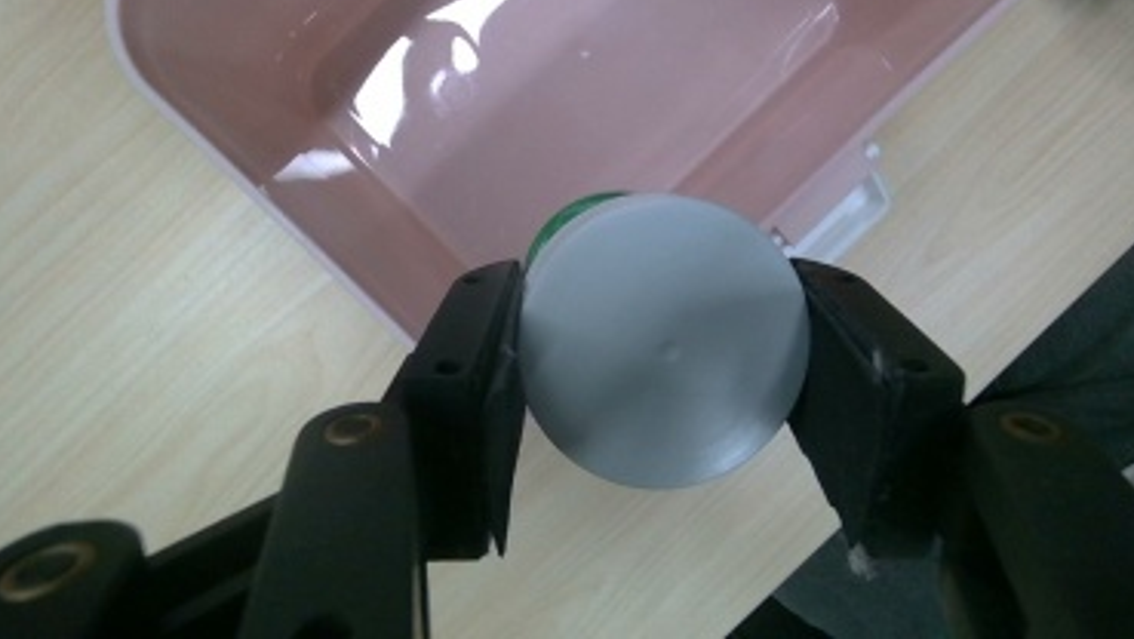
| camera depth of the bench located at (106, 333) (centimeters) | 29 |
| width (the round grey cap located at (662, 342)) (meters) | 0.04 |
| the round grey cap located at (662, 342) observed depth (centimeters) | 9 |
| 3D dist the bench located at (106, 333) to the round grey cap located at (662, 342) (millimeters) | 293 |
